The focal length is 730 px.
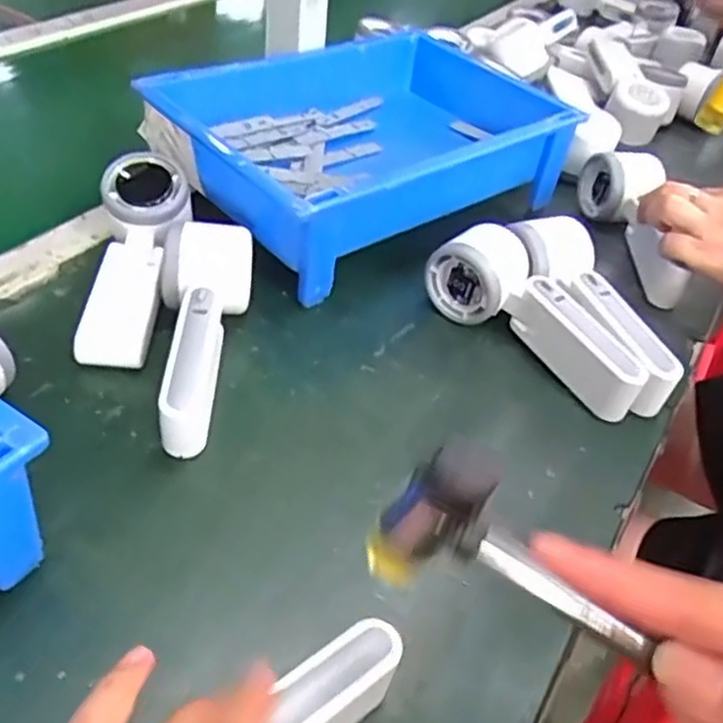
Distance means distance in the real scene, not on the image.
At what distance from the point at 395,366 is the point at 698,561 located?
0.38 metres

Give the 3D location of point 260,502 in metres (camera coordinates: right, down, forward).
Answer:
(-0.055, 0.077, 0.396)

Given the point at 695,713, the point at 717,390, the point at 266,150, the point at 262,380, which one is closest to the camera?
the point at 695,713

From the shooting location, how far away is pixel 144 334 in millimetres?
456

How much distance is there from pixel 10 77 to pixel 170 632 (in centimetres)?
123.6

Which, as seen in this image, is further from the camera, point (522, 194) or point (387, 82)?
point (387, 82)

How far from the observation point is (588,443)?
1.469ft

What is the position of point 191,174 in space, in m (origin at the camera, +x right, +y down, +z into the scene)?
(-0.132, -0.144, 0.563)

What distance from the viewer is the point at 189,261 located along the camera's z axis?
465mm

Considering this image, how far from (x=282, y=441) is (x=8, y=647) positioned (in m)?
0.17

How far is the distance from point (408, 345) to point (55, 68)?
106.1 cm

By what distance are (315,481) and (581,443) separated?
0.546 ft

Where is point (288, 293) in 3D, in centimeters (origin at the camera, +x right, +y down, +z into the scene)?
(-5.2, -4.9, 52.3)

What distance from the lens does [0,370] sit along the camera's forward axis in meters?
0.39

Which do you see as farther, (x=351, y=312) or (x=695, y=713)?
(x=351, y=312)

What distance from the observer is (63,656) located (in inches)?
12.61

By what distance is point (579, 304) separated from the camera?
0.48 metres

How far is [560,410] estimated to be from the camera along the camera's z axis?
1.521 ft

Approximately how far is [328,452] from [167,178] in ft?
0.78

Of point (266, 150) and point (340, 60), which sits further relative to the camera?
point (340, 60)

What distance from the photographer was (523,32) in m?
0.81

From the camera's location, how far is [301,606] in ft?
1.14

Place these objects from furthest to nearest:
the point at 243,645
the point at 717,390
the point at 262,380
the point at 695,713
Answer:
the point at 717,390, the point at 262,380, the point at 243,645, the point at 695,713
